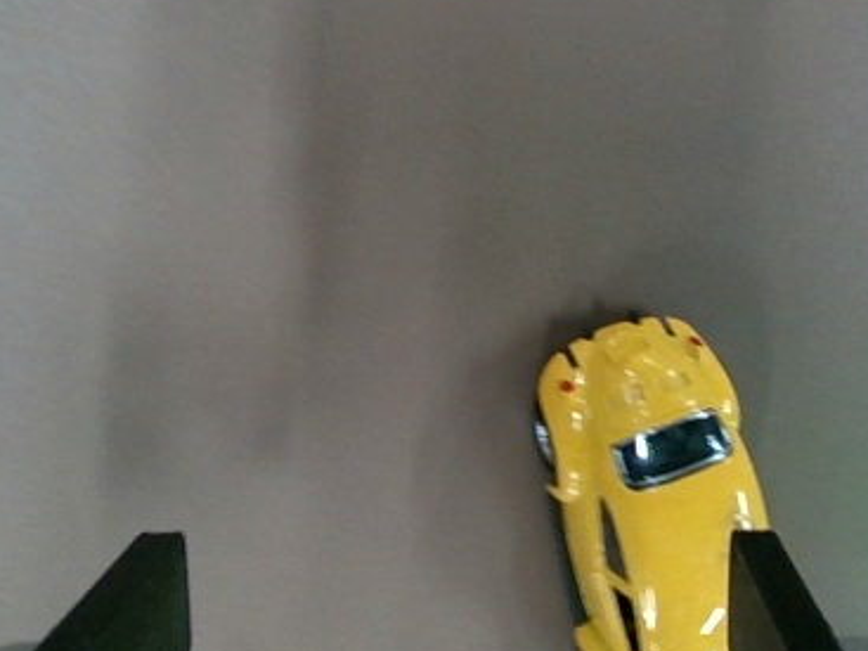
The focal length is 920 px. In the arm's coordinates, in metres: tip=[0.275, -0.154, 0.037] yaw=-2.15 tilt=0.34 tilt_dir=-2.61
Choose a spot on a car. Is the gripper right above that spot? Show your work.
Car: pixel (649, 548)
Where the gripper would land: (408, 428)
Offset right in the image: about 0.043 m
Offset up in the image: about -0.018 m
Image right, in the arm's axes = (cos(yaw), sin(yaw)) = (cos(-2.15), sin(-2.15)) = (-0.547, -0.837)
Image up, in the arm's axes = (-sin(yaw), cos(yaw)) = (0.837, -0.547)
Move = offset right * image right + offset up * image up = 0.043 * (-0.547, -0.837) + (-0.018) * (0.837, -0.547) = (-0.039, -0.026) m
New position = tip + move = (0.275, -0.154) + (-0.039, -0.026) = (0.236, -0.180) m
Length of the move = sqrt((-0.039)^2 + (-0.026)^2) = 0.047 m
Lined up (within 0.02 m)? 0.047 >= 0.02, so no
